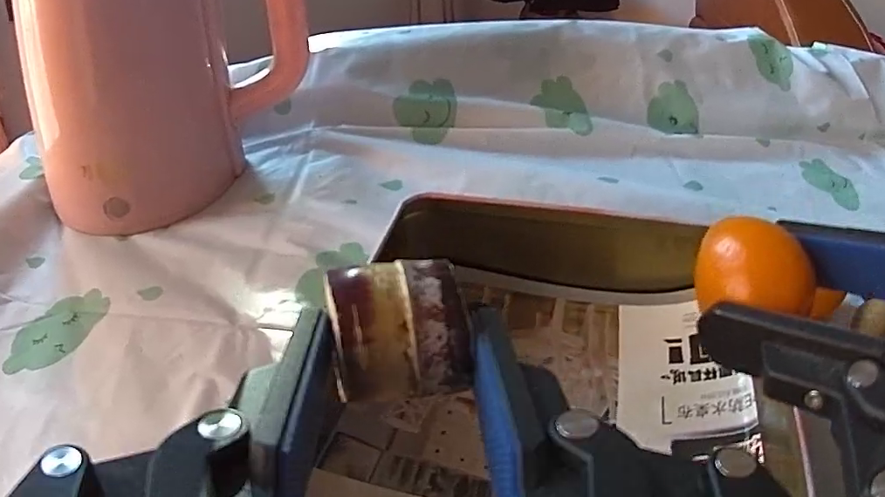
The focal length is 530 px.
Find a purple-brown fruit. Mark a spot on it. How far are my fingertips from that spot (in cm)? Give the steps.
Where the fingertips would meet: pixel (397, 329), depth: about 13.1 cm
Purple-brown fruit: pixel (396, 334), depth: about 10.4 cm
Forward = object depth - fingertip depth = 10.4 - 13.1 = -2.7 cm
Right of the fingertips: about 0.0 cm
Down from the fingertips: about -0.6 cm
Straight-line distance = sqrt(forward^2 + right^2 + down^2) = sqrt((-2.7)^2 + 0.0^2 + (-0.6)^2) = 2.8 cm
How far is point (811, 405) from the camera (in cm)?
7.9
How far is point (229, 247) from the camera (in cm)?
27.6
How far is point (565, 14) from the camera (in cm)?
191.6
